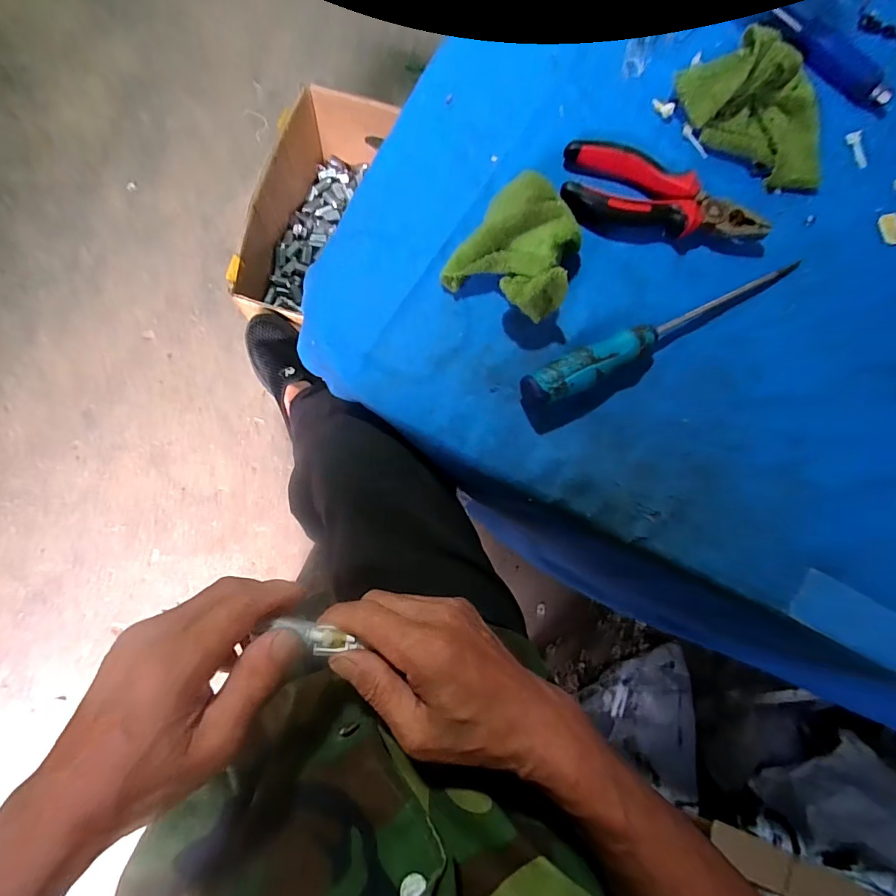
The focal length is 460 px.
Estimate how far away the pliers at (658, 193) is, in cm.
35.7
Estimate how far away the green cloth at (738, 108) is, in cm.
35.6
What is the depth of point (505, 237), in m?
0.31
